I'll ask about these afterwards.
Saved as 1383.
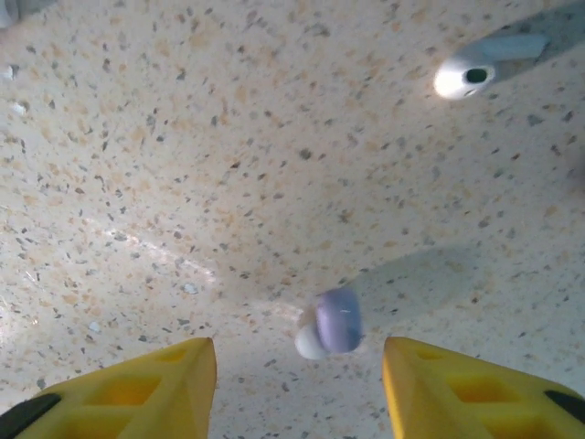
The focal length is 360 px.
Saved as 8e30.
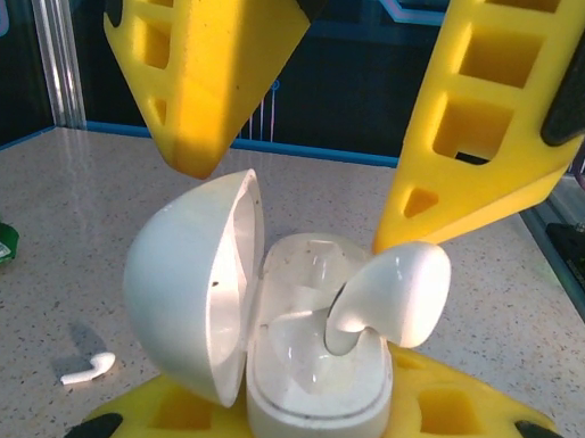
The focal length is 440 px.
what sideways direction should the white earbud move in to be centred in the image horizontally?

left

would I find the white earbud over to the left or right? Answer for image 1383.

right

